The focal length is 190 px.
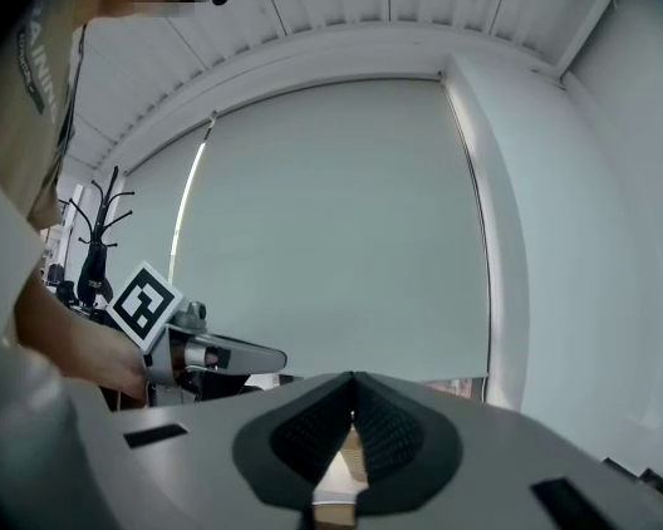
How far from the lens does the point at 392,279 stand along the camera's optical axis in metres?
0.72

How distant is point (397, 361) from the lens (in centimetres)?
65.2

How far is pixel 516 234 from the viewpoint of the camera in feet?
1.56

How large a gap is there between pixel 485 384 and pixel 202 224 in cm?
167.2

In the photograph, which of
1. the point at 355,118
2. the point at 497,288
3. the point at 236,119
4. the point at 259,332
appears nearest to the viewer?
the point at 497,288

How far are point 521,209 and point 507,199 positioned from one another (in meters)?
0.07

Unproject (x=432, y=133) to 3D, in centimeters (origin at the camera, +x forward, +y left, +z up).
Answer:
(80.4, -50.6, 70.0)

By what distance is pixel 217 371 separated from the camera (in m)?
0.15

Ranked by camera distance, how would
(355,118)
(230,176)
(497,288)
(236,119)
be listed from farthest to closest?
1. (236,119)
2. (230,176)
3. (355,118)
4. (497,288)

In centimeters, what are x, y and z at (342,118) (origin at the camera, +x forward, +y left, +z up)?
(94.4, -4.0, 83.6)

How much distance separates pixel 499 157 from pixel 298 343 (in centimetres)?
112.7

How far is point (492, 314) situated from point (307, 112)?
1.47 m

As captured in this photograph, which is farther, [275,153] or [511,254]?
[275,153]

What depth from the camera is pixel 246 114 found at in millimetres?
1161

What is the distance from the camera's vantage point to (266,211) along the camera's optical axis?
91.8 centimetres

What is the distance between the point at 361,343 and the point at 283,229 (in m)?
0.61

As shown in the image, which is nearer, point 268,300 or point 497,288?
point 497,288

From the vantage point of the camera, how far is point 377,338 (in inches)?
27.07

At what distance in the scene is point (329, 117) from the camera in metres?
0.97

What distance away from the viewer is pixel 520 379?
0.38 m

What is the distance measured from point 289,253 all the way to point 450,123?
1.10 meters

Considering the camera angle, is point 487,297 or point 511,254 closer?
point 511,254

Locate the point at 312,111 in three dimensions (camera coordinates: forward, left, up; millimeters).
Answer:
(1010, 143, 950)
